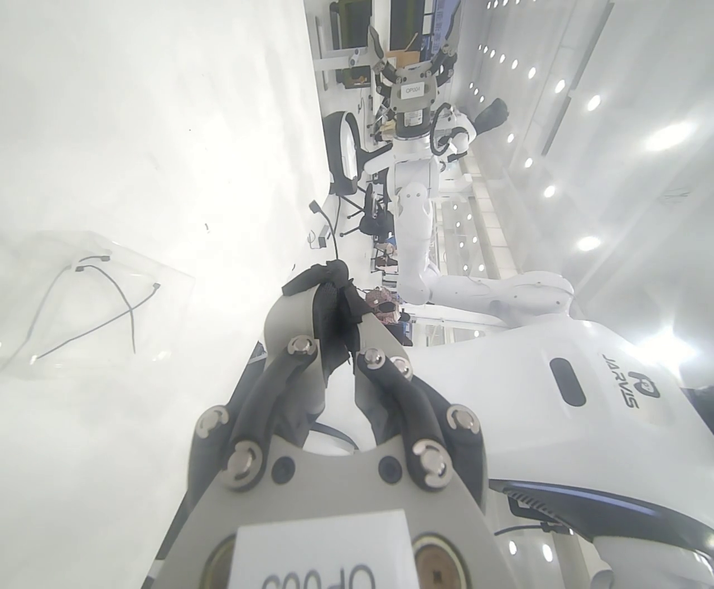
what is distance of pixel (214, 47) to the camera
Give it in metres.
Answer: 0.297
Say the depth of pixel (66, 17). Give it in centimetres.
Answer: 17.2
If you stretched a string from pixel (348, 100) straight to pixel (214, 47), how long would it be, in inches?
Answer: 122.1
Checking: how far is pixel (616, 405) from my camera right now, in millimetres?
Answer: 310
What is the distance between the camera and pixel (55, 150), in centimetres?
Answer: 17.2
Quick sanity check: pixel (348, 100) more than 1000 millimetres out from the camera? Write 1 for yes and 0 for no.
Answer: 1
